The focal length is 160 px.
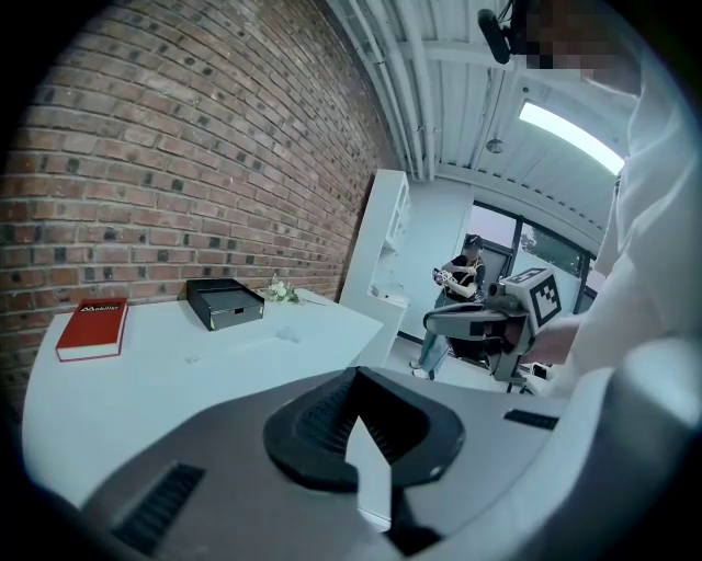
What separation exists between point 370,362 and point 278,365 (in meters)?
1.281

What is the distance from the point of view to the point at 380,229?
138.4 cm

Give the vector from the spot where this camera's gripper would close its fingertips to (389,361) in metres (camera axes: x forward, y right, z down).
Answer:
(1.676, 0.421, 0.848)

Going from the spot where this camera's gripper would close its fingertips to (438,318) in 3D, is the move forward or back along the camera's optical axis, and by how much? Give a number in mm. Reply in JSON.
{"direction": "forward", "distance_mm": 92}

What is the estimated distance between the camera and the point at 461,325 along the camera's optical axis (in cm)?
18.7

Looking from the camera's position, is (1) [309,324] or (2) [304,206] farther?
(2) [304,206]

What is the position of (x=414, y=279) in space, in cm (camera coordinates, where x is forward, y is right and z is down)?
(242.1, 92.9, -5.2)

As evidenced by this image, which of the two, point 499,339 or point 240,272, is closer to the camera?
point 499,339

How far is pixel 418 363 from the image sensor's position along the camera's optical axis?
172.8 centimetres

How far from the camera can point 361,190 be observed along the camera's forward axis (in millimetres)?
1367

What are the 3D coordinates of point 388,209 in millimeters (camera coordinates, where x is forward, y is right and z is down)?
(1346, 312, -640)

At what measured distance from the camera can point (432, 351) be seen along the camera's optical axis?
1571 millimetres

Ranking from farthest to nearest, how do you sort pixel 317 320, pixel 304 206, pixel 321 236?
pixel 321 236 → pixel 304 206 → pixel 317 320

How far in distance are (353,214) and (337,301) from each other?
87.0 cm

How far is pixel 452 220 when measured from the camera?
2192 mm

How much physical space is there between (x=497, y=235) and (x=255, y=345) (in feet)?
10.884

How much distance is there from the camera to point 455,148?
5.525ft

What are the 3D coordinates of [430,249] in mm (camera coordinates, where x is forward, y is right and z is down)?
(2325, 1168, -515)

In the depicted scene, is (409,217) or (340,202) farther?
(409,217)

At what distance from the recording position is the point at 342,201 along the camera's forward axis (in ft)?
3.888

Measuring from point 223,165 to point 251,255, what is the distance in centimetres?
40.2

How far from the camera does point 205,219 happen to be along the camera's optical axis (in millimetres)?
463

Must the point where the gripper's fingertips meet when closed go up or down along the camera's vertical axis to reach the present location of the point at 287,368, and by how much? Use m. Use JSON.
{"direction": "down", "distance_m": 0.166}

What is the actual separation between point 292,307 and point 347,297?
2.697 ft

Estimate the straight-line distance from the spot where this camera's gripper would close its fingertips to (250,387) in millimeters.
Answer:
332

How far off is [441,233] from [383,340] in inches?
72.60

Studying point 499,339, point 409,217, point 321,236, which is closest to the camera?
point 499,339
